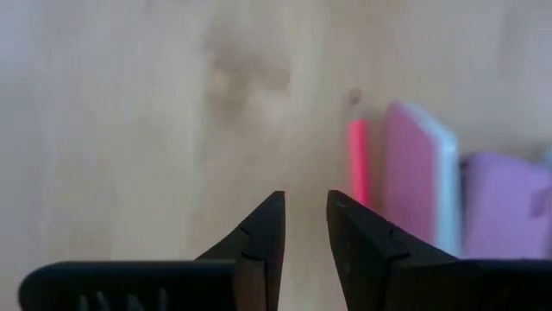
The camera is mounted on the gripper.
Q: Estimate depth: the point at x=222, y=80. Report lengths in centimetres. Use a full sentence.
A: The camera sees the point at x=222, y=80 at a depth of 14.5 centimeters.
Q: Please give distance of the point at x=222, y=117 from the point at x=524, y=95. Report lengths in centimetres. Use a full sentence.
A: Going straight from the point at x=222, y=117 to the point at x=524, y=95 covers 14.4 centimeters.
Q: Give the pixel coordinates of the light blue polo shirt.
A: There isn't a light blue polo shirt in this view.
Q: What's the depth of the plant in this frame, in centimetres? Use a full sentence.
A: I don't see the plant anywhere in the frame.
